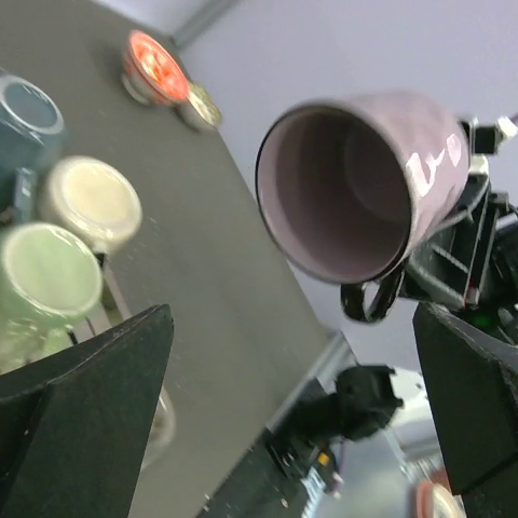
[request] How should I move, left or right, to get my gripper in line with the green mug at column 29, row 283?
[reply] Left.
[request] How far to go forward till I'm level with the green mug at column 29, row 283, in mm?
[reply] 80 mm.
